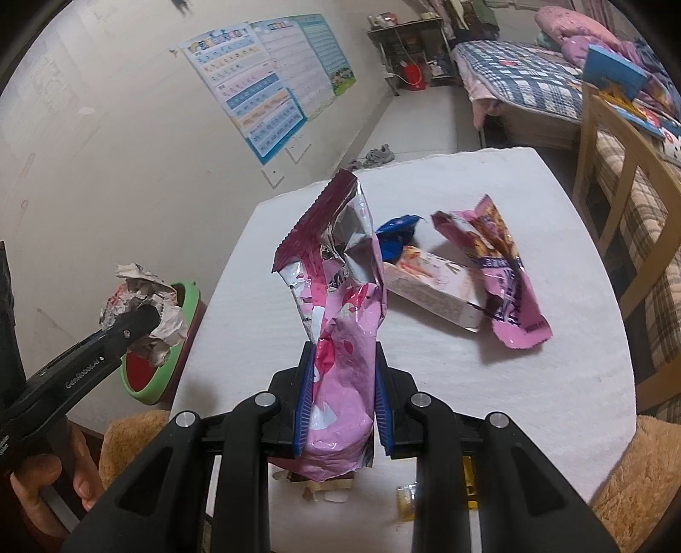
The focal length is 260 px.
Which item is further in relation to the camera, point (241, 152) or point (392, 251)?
point (241, 152)

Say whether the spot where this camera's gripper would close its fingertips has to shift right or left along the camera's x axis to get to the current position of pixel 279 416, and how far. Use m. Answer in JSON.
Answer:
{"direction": "left", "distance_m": 0.022}

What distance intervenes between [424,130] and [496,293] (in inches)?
60.58

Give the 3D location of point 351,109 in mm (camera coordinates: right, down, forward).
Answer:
(47, -1089, 1324)

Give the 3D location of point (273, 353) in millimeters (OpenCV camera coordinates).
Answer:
(-78, 74, 278)

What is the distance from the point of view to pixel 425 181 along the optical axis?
338 millimetres

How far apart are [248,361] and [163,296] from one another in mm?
142

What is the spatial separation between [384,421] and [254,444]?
1.59 inches

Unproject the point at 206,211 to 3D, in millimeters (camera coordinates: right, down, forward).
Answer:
(-402, -222, 663)

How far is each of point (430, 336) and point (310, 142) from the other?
1.104m

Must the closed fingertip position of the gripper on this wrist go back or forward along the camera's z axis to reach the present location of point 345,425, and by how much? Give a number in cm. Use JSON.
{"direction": "back", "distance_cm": 3.8}

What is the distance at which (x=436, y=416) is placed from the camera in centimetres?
6.9

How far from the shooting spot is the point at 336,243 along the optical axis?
0.364ft

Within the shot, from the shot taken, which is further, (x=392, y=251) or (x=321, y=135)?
(x=321, y=135)

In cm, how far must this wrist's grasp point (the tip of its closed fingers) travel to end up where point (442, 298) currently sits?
11.4

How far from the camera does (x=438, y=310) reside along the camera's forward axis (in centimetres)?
21.2

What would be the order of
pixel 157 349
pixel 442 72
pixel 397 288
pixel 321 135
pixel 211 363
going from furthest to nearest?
pixel 442 72 > pixel 321 135 > pixel 211 363 > pixel 397 288 > pixel 157 349

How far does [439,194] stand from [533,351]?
0.752ft

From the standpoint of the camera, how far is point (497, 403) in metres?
0.162

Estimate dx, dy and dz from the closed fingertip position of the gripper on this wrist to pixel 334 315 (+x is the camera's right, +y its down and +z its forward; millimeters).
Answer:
(-5, -24, -18)

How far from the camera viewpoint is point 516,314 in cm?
17.9

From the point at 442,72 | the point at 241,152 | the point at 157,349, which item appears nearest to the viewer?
the point at 157,349

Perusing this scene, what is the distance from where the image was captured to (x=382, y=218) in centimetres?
33.1

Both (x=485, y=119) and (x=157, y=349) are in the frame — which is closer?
(x=157, y=349)

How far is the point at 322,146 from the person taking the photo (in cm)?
112.0

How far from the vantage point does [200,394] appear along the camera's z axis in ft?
0.936

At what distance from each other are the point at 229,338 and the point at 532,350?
34.4 cm
